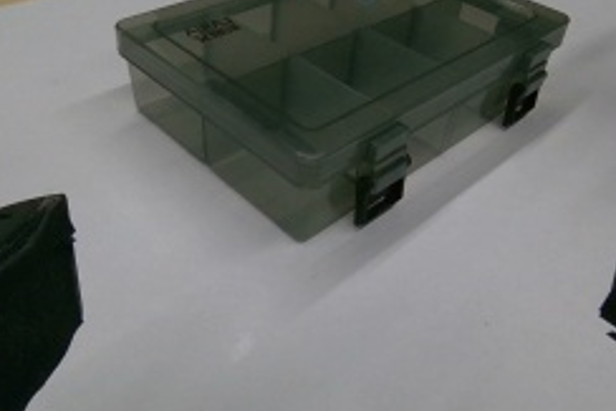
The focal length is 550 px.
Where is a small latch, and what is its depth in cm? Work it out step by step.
Pixel: (385, 165)
Opposite edges: (371, 221), (394, 128)
Apparent size = √((394 − 371)² + (221 − 128)²) = 96 px
Actual size ≈ 4.1 cm
Depth = focal length × actual size / apparent size = 550 × 4.1 / 96 = 23.5 cm
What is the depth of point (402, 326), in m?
0.198
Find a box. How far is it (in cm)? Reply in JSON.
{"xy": [319, 74], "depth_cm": 23.7}
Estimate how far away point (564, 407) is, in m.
0.178
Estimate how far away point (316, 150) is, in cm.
19.7
